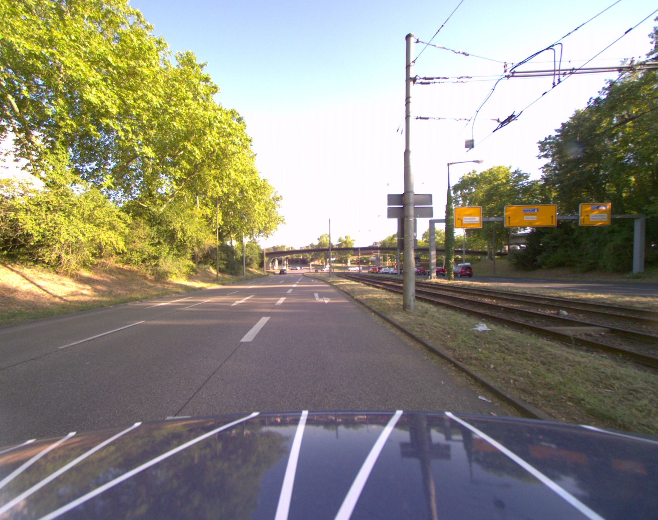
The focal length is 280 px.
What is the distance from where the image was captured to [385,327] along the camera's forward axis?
24.1 feet

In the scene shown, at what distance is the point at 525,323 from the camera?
8.46 meters

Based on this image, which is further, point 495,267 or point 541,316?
point 495,267

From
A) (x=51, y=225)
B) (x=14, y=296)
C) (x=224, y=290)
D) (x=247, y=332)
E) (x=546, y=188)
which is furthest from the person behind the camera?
(x=546, y=188)

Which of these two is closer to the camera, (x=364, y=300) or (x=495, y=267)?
(x=364, y=300)

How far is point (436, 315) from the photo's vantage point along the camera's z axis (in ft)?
28.3

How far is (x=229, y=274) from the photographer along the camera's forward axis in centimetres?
4250

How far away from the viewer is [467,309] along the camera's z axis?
11.1 metres

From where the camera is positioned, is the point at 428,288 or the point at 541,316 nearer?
the point at 541,316

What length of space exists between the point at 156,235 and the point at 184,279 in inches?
186

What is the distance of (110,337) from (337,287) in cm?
1489

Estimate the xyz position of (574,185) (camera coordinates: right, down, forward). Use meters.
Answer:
(28.10, -8.58, 35.39)

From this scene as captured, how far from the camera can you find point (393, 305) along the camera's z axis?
1039cm

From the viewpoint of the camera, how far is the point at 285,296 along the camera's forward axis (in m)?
16.3

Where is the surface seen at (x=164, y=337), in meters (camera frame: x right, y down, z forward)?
(-4.23, 1.98, 6.69)

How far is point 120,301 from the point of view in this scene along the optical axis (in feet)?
44.3

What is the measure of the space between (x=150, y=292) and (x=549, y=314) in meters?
20.9

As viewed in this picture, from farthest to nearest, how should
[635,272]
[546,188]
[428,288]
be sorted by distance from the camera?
[546,188] > [635,272] > [428,288]

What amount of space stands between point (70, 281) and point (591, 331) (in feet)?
72.0

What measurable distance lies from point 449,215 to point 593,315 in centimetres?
1541

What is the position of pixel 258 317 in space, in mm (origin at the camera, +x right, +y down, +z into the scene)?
(-2494, 1996, 9396)

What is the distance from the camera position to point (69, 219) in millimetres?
14790

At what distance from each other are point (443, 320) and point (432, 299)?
6.64 metres
